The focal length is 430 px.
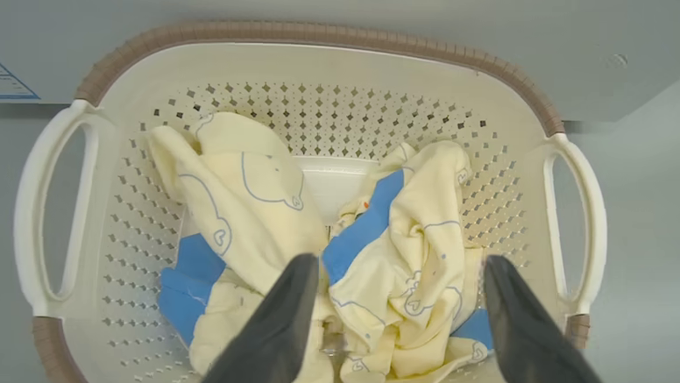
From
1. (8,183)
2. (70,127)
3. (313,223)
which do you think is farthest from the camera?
(8,183)

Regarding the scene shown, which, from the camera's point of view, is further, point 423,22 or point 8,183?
point 8,183

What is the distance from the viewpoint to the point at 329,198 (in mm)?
365

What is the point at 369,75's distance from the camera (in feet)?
0.97

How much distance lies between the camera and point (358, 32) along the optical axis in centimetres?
27.3

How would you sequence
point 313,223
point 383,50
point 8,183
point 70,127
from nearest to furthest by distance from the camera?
point 70,127 < point 383,50 < point 313,223 < point 8,183

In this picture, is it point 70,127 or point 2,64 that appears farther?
point 2,64

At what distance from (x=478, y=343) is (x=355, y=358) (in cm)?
8.6

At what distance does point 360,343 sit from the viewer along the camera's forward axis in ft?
0.89

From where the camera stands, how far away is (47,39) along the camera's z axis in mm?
290

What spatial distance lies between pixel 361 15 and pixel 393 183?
0.13 meters

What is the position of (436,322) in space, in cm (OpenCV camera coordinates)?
(6.5, 8.9, 28.3)

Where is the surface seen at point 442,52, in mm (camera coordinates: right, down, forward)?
(66, -90, 275)

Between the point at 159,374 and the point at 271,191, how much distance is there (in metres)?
0.13

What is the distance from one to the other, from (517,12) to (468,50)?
3.7cm

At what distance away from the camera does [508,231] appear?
0.29 metres

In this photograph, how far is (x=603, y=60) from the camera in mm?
298

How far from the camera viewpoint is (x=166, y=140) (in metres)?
0.29

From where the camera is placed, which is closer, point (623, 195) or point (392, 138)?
point (392, 138)

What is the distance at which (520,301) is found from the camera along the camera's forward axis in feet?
0.28

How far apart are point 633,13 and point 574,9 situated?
0.04 meters

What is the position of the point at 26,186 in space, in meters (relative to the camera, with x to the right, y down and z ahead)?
(-0.142, -0.002, 0.215)

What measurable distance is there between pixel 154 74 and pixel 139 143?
0.144 feet
